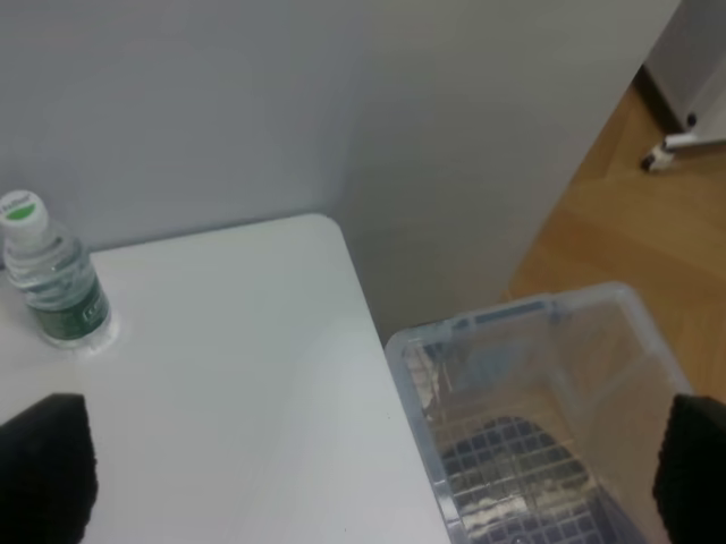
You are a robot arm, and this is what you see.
the surface at [617, 92] depth estimate	74.0 cm
the surface at [263, 499] z distance from camera	57.4 cm
estimated depth of the surface at [50, 296]	54.6 cm
the surface at [67, 523] vs the surface at [551, 90] farther	The surface at [551, 90]
lens-to-surface at [320, 243] distance	71.2 cm
estimated depth of the surface at [51, 436]	10.4 cm
spatial distance the surface at [263, 499] to the surface at [51, 436]	50.0 cm
